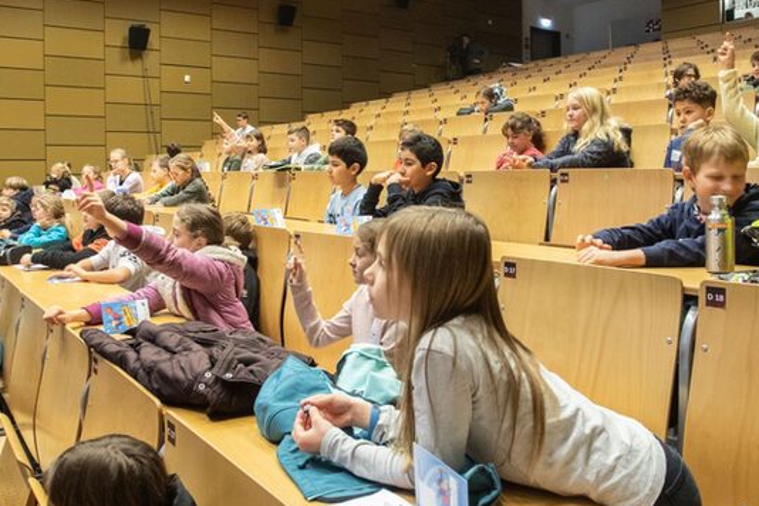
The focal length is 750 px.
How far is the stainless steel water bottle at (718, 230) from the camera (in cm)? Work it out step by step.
Opposite edges: (720, 195), (719, 274)
True size ≈ 19.8 cm
Size in the image = √((720 - 719)² + (274 - 195)²) = 79 px
Depth = focal length · true size / size in the image = 750 · 19.8 / 79 = 188.0 cm
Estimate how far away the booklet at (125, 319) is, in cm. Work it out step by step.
Opposite edges: (101, 317), (150, 317)
True size ≈ 13.8 cm
Size in the image = 150 - 101 = 49 px
Depth = focal length · true size / size in the image = 750 · 13.8 / 49 = 211.2 cm
